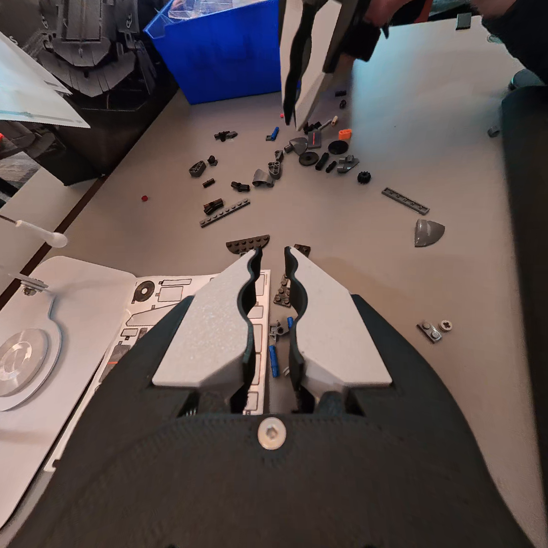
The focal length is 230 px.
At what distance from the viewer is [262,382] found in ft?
0.582

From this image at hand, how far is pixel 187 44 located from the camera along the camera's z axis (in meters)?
0.327

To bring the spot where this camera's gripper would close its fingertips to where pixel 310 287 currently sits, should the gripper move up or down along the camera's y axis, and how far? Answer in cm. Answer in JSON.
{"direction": "down", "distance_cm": 2.1}

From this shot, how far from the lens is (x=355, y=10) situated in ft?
0.559

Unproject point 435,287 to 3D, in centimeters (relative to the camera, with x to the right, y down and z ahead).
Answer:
(13.2, 1.1, 18.8)

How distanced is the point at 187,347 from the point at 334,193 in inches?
9.20

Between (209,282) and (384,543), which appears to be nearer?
(384,543)

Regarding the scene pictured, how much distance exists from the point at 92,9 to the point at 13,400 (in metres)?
0.470

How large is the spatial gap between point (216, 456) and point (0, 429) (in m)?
0.294

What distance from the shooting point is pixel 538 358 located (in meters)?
0.148

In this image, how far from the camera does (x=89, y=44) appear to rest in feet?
1.008

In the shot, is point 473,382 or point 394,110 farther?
point 394,110

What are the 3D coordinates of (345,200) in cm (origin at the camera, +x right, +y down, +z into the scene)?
(7.7, -7.9, 24.7)

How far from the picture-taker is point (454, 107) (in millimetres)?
278

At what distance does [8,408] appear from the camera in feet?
0.667

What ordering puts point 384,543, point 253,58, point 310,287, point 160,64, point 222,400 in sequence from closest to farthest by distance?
point 384,543
point 222,400
point 310,287
point 253,58
point 160,64

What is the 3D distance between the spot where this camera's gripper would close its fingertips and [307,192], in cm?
14.1

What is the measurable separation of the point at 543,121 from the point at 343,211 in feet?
0.651

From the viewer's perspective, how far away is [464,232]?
0.205m

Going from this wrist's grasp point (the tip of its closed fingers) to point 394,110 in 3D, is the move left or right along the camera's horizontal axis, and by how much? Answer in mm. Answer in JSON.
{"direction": "right", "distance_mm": 156}

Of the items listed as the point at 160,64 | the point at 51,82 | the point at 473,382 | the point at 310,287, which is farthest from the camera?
the point at 160,64

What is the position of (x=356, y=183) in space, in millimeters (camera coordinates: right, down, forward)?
(92, -101, 255)

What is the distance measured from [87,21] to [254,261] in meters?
0.437

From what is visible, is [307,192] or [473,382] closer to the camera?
[473,382]

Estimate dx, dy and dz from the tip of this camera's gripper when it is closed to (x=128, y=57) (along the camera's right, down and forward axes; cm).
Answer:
(-22.4, -31.8, 20.3)

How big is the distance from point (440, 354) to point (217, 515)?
18.3cm

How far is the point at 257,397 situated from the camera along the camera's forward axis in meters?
0.174
